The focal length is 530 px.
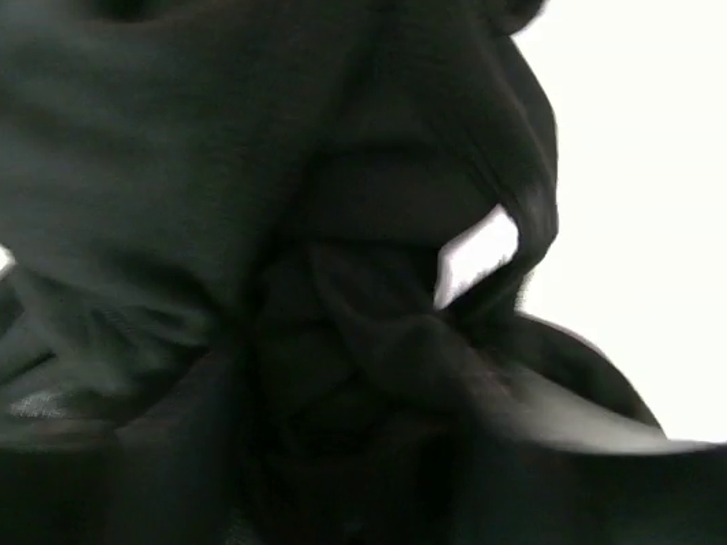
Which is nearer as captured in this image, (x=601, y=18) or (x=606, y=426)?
(x=606, y=426)

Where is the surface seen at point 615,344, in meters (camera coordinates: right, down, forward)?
(0.075, 0.021, 0.160)

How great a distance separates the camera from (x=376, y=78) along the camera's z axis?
0.113 m

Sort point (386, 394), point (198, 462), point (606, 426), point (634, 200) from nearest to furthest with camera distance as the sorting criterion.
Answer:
point (606, 426) < point (198, 462) < point (386, 394) < point (634, 200)

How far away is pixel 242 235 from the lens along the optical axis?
0.379 ft

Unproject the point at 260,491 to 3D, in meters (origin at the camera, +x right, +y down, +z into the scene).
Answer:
(-0.024, 0.051, 0.123)

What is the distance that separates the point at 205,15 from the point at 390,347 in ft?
0.256

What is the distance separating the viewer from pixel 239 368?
0.121 metres

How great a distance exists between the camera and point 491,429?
92mm

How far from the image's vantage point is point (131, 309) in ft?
0.403

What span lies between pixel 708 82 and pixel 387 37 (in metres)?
0.092

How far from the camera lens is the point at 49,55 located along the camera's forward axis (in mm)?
108

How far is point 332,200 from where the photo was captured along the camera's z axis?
0.400 feet

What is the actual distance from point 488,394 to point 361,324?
0.117 ft

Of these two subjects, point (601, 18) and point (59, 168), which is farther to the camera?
point (601, 18)

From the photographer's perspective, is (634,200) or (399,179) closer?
(399,179)

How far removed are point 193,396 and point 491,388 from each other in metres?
0.053

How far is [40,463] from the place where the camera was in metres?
0.048

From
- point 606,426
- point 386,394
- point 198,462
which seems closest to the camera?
point 606,426

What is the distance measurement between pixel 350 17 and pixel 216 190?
4.4 cm

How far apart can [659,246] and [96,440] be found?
0.487 feet

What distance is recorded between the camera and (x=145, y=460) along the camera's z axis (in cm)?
7.3

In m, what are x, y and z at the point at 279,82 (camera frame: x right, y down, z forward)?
(-0.017, -0.038, 0.105)
